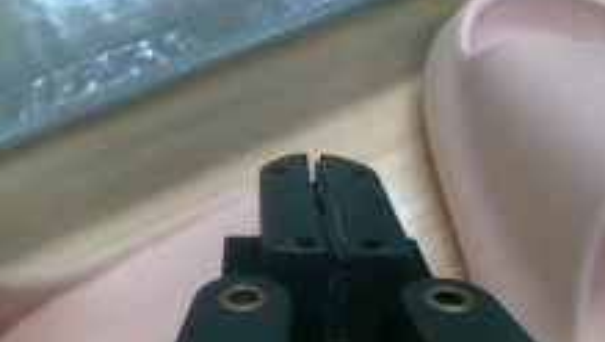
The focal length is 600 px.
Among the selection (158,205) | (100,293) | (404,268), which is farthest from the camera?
(158,205)

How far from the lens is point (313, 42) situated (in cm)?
27.0

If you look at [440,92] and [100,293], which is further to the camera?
[440,92]

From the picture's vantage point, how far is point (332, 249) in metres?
0.087

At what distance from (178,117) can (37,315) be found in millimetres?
93

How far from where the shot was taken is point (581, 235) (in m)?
0.161

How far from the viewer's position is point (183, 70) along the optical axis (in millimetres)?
248

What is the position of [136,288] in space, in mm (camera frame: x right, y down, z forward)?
(-57, 40, 201)

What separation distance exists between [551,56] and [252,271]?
0.492ft

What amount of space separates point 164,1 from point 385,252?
218mm

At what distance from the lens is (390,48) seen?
0.274 meters

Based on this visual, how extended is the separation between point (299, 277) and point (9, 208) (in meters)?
0.164

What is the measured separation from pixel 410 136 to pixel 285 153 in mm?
52

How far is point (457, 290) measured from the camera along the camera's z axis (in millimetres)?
80

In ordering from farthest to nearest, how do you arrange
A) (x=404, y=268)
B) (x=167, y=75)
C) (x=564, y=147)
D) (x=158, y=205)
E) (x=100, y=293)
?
(x=167, y=75) > (x=158, y=205) > (x=100, y=293) > (x=564, y=147) > (x=404, y=268)

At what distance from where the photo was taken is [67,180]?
21.9 cm

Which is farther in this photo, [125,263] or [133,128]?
[133,128]

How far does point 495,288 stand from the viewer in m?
0.197

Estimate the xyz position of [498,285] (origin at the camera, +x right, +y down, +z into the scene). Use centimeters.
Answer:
(6.3, 3.7, 19.5)

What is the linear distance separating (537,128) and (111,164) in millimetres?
149

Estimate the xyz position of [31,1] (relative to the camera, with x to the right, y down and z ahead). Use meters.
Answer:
(-0.118, -0.074, 0.261)

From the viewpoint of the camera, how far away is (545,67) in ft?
0.646
